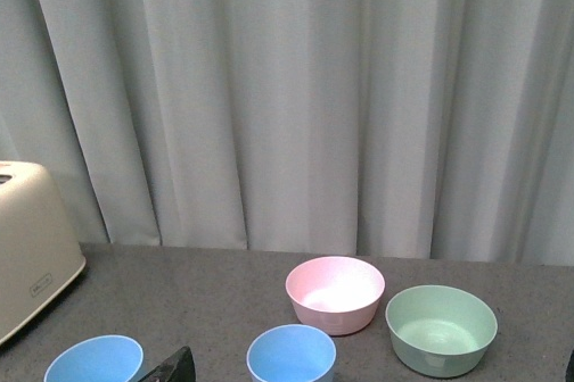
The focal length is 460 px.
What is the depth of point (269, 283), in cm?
63.1
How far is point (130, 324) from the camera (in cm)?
55.5
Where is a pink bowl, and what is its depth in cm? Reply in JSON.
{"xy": [335, 293], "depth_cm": 60.0}
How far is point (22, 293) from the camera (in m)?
0.533
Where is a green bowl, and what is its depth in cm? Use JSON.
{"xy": [441, 329], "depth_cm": 53.6}
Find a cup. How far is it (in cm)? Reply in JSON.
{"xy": [92, 376], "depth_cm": 39.8}
